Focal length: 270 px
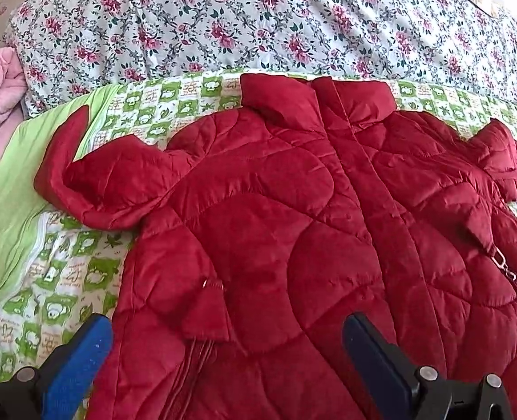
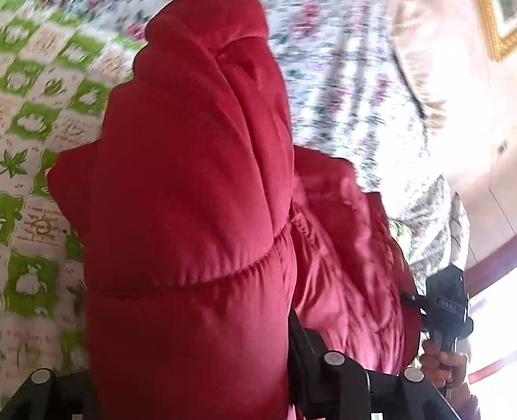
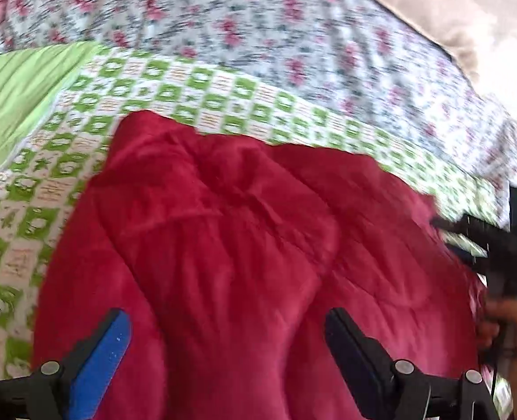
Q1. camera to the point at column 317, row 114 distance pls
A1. 20.9 in

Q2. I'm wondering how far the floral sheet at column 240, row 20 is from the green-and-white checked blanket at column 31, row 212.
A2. 17.1 in

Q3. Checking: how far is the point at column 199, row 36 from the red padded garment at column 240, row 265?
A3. 17.2 in

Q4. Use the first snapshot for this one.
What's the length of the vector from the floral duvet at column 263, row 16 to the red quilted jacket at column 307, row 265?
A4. 17.5 in

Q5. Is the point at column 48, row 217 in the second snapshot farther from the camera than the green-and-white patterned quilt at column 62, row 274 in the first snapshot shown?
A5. no

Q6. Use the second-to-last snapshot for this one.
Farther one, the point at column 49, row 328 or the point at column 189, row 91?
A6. the point at column 49, row 328

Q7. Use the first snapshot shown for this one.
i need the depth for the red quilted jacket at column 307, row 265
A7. 8.8 in

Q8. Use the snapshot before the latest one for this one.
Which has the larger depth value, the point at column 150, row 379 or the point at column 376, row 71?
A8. the point at column 376, row 71

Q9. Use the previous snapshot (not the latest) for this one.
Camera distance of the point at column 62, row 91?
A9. 7.7 in

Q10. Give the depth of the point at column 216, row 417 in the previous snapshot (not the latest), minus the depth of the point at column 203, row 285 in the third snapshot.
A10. -3.6 in

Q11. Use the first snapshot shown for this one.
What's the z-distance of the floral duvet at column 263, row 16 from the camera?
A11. 16.3 in

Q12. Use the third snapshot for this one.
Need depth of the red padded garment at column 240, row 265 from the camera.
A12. 6.4 in

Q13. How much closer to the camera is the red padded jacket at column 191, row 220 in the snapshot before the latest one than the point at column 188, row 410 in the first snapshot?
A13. 2.8 in

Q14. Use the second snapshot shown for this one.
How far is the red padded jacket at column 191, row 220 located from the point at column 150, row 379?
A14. 1.8 in

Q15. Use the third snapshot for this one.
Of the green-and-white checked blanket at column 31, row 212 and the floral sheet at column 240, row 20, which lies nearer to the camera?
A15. the green-and-white checked blanket

